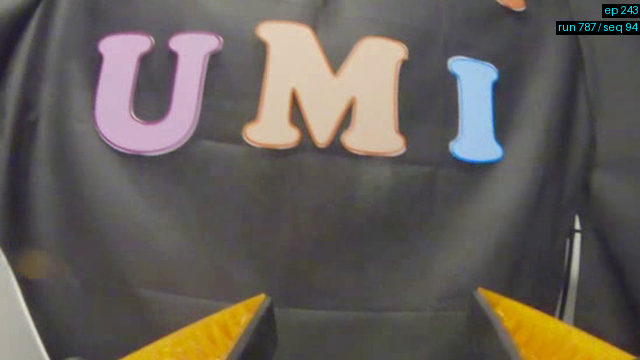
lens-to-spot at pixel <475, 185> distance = 86 centimeters
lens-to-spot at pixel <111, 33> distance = 82 centimeters
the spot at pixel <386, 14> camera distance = 91 centimeters
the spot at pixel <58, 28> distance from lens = 78 centimeters
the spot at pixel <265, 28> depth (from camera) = 83 centimeters
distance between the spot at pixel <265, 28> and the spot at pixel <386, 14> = 33 centimeters
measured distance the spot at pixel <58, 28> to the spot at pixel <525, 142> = 132 centimeters
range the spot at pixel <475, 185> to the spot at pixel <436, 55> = 40 centimeters
